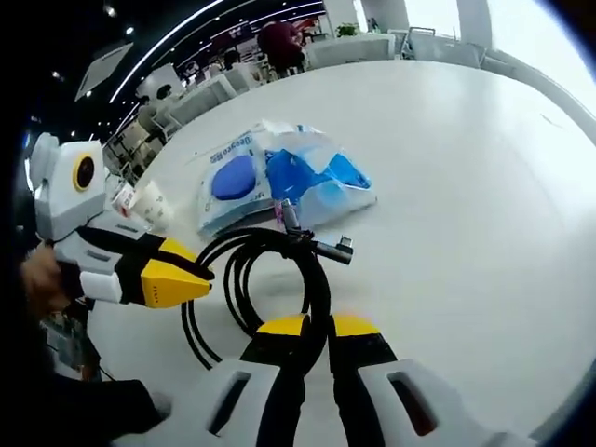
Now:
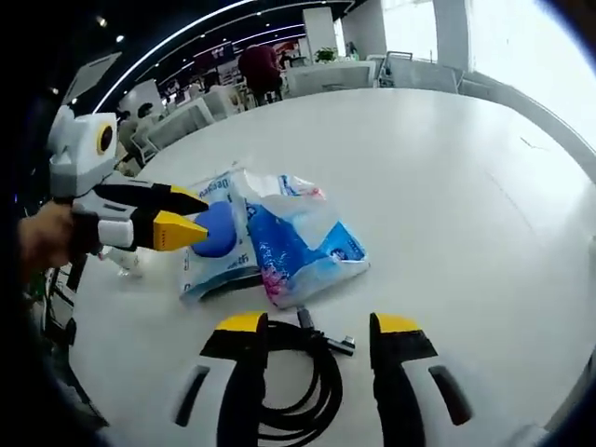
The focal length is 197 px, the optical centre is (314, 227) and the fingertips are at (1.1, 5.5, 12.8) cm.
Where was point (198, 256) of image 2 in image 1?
[219, 200]
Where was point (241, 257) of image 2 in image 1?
[258, 195]
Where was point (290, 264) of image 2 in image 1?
[299, 192]
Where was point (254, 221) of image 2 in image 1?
[271, 163]
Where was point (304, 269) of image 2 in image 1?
[310, 192]
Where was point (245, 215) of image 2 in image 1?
[264, 162]
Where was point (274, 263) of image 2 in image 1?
[286, 193]
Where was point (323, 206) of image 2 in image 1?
[330, 142]
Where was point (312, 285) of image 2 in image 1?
[317, 212]
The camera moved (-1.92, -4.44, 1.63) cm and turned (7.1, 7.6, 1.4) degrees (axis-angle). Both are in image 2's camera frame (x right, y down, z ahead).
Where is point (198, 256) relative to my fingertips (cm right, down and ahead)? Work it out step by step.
Match in image 1: (219, 200)
Lens distortion: too large to triangulate
Depth by eye ≈ 23.1 cm
Right of the camera ≈ -15.7 cm
Down from the camera ≈ 4.0 cm
From the fingertips = (right, down, depth) − fingertips = (-15.7, 4.0, 23.1) − (1.1, 5.5, 12.8) = (-16.8, -1.5, 10.3) cm
Would the fingertips close on that exact spot? no
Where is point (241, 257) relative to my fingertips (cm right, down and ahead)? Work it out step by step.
Match in image 1: (258, 195)
Lens distortion: too large to triangulate
Depth by eye ≈ 21.3 cm
Right of the camera ≈ -8.4 cm
Down from the camera ≈ 3.5 cm
From the fingertips = (right, down, depth) − fingertips = (-8.4, 3.5, 21.3) − (1.1, 5.5, 12.8) = (-9.5, -2.0, 8.5) cm
Would the fingertips close on that exact spot? no
